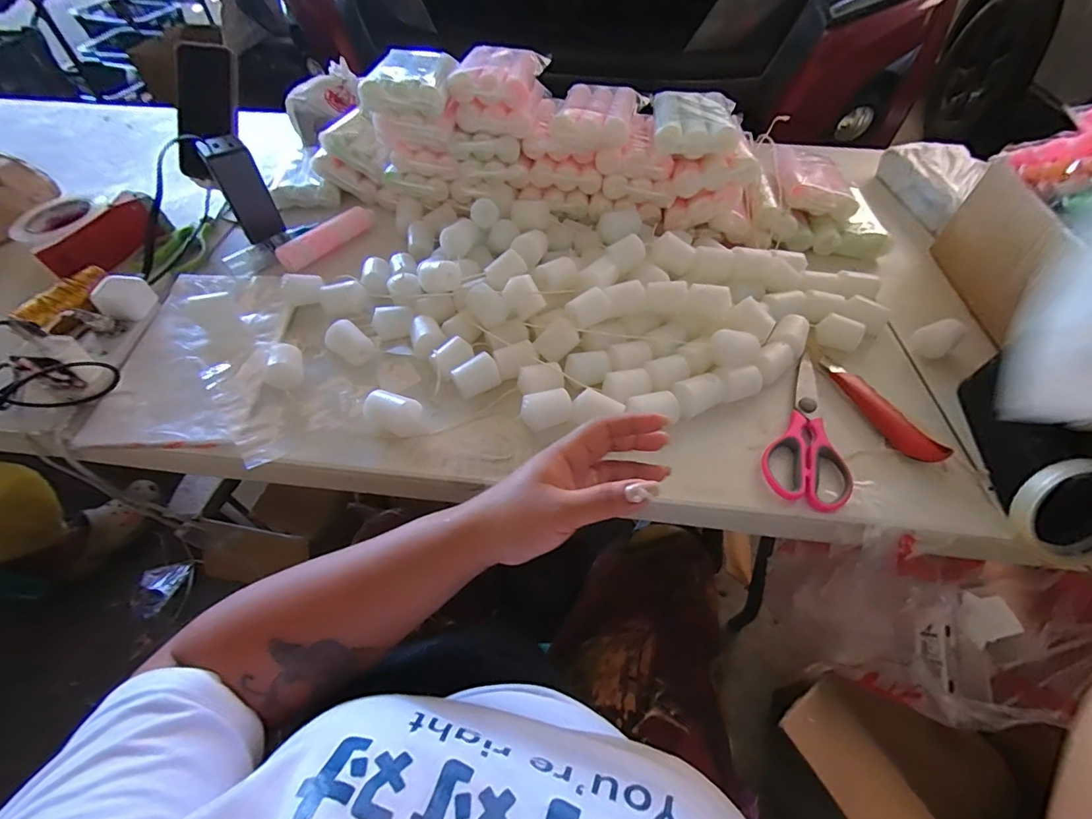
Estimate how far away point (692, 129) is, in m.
0.585
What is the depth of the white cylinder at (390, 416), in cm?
45.6
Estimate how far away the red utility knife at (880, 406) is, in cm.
47.8
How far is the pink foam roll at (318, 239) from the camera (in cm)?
64.0
